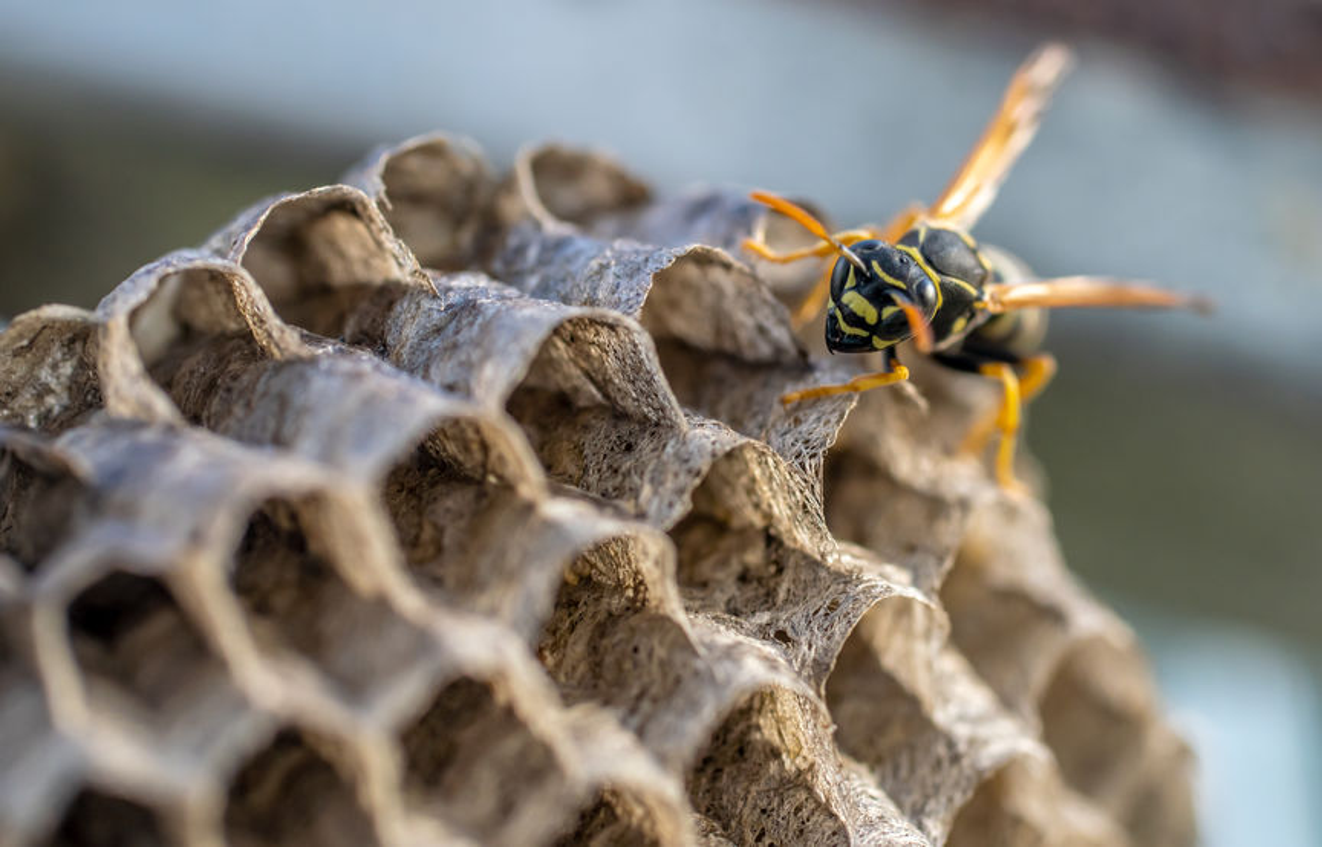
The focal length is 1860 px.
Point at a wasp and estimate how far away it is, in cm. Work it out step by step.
Position in the image: (955, 277)
Edge pixels: (799, 401), (1070, 52)
Apparent size = √((1070 − 799)² + (401 − 52)²) = 442 px
Physical size ≈ 1.4 cm
Distance = focal length × physical size ÷ apparent size = 1860 × 1.4 ÷ 442 = 5.9 cm
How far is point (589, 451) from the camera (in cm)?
4.7
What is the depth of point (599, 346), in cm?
4.6
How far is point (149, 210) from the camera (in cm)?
6.9
